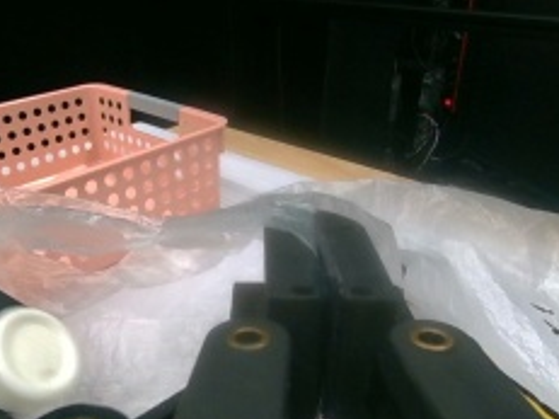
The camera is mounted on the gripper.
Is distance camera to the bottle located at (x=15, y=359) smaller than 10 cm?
no
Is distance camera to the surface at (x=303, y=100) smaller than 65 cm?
no
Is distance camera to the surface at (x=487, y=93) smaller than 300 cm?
yes
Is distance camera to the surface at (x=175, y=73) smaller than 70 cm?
no
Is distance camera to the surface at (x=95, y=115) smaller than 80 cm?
yes
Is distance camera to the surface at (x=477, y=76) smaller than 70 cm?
no
